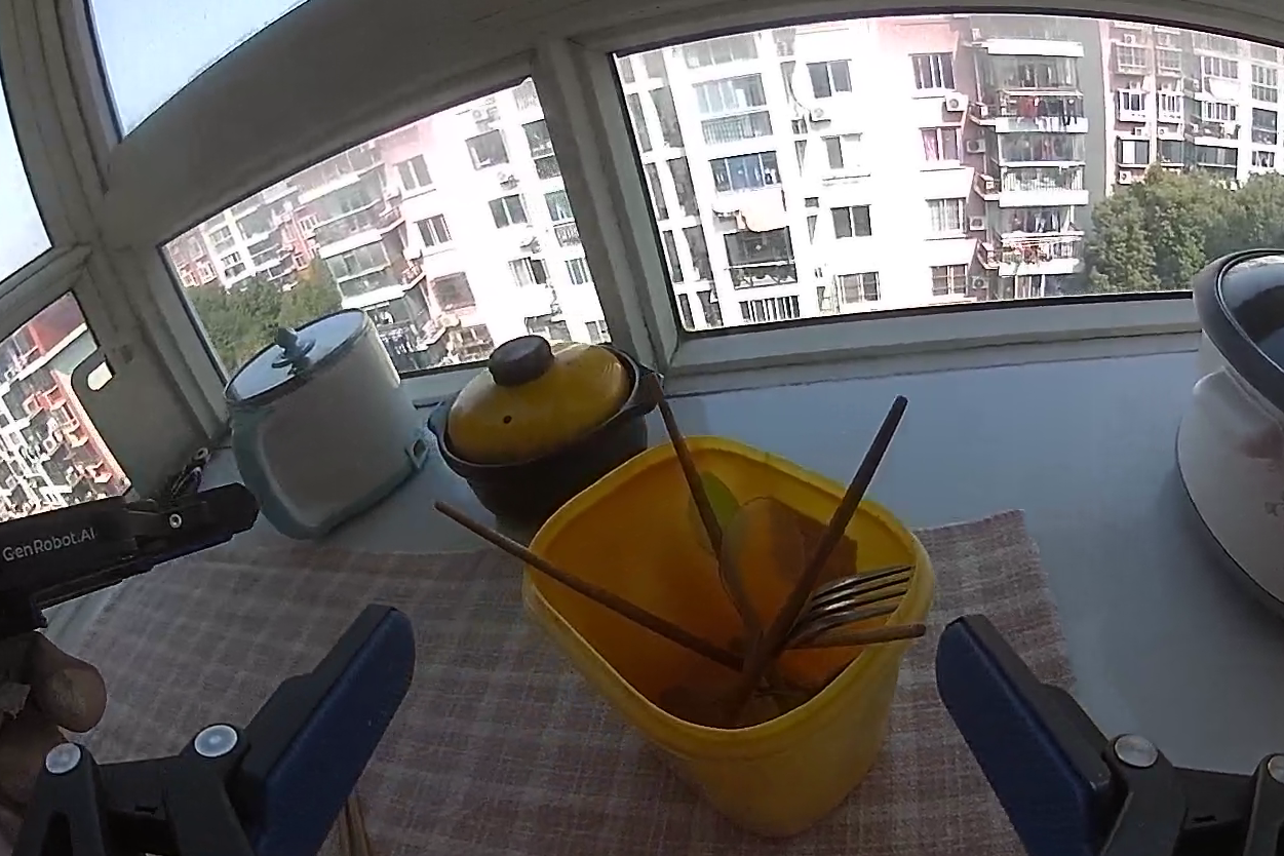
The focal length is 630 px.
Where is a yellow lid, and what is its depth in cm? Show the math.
Position in the image: (541, 395)
Endpoints: (447, 438), (615, 354)
Size in the image = √((615 − 447)² + (438 − 354)²) = 188 px
True size ≈ 14.4 cm
Depth = focal length × true size / size in the image = 630 × 14.4 / 188 = 48.3 cm
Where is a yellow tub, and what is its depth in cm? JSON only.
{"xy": [780, 775], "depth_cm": 18.5}
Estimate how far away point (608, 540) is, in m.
0.28
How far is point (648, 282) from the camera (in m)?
0.56
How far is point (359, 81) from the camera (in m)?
0.45
